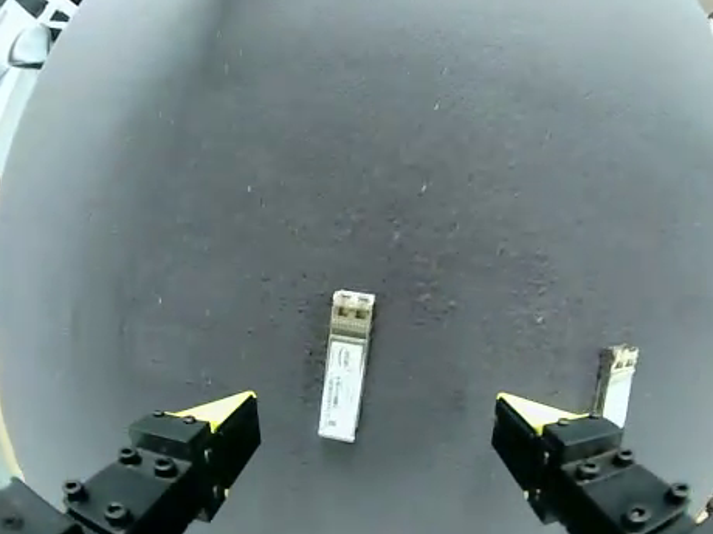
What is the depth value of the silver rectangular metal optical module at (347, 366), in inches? Around 4.3 inches.
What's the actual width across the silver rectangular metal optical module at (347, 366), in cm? Around 1.3 centimeters.
